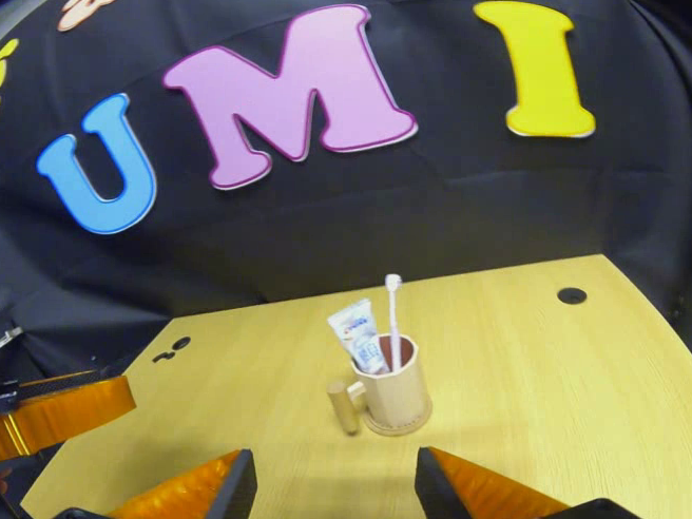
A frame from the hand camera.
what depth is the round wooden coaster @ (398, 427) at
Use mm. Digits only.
355

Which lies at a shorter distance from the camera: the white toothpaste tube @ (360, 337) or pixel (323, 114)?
white toothpaste tube @ (360, 337)

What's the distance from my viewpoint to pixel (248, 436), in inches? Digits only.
16

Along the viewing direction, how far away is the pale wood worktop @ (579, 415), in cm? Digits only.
28

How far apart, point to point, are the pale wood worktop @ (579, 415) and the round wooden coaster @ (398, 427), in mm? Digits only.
224

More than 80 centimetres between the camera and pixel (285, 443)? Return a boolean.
false

